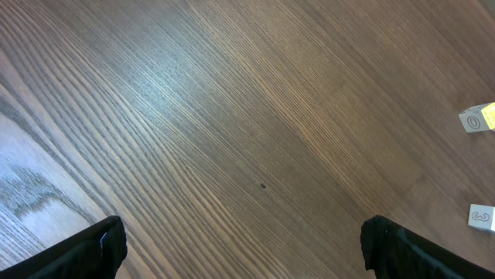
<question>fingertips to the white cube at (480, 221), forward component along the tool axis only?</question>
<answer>18.1 cm forward.</answer>
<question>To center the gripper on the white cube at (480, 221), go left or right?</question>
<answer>The white cube at (480, 221)? right.</answer>
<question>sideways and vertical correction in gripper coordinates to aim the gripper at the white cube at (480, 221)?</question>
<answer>You'd move 31.1 cm right and 17.1 cm down.</answer>
